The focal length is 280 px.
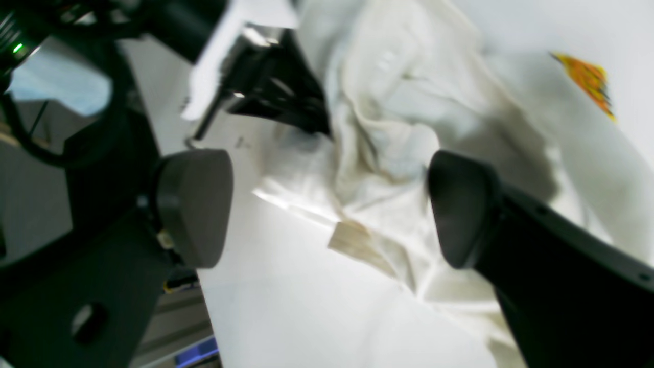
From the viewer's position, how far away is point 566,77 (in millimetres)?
238

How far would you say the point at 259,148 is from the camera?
299 mm

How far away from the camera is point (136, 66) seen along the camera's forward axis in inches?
14.28

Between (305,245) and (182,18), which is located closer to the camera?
(182,18)

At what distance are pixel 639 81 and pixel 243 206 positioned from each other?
0.37 meters

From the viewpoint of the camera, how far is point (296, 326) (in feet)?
0.84

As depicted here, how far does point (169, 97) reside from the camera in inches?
13.38

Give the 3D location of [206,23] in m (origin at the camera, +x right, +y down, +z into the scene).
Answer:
(-0.079, -0.105, 0.182)

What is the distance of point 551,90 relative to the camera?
0.779ft

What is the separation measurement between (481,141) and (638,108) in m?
0.13

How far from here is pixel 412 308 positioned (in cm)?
23.8

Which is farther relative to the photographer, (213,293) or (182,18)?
(213,293)

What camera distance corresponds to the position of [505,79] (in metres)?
0.25

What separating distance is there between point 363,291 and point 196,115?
19.4 centimetres

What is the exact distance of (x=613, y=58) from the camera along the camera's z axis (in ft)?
0.78

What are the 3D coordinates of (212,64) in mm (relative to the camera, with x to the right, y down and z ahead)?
(-70, -73, 171)

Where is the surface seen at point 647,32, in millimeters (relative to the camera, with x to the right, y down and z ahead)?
(276, -131, 234)

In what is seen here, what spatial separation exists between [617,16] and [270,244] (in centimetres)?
37.8

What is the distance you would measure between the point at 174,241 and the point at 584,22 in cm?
36.1

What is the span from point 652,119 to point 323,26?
1.011 ft
